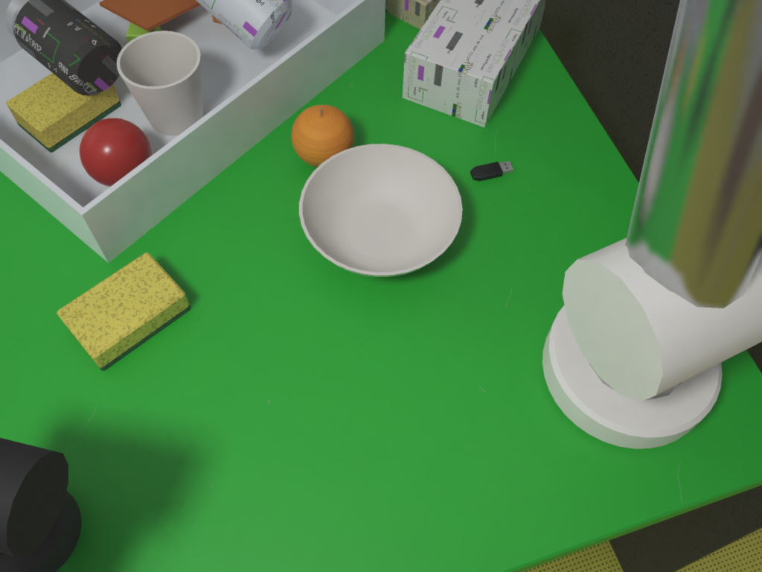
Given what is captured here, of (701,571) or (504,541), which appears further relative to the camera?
(701,571)

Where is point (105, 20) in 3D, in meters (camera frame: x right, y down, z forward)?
(-0.319, -0.307, 0.855)

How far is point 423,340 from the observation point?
2.144ft

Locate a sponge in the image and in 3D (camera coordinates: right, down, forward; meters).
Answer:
[124,310], at (-0.219, 0.021, 0.631)

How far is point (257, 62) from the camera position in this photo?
2.703 ft

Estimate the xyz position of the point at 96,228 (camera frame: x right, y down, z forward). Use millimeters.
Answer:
(-250, -51, 649)

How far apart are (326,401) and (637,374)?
0.253m

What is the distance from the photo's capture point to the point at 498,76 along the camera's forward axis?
739 mm

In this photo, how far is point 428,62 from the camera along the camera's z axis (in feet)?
2.446

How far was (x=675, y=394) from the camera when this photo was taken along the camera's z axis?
1.947 feet

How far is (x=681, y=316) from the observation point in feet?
1.557

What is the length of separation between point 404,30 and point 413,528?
56.2 centimetres

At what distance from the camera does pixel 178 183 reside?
704 millimetres

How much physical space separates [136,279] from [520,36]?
1.497 ft

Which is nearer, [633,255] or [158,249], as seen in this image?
[633,255]

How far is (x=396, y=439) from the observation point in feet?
1.991

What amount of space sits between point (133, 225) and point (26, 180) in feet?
0.353

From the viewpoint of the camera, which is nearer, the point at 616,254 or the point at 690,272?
the point at 690,272

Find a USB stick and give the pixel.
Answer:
[491,170]
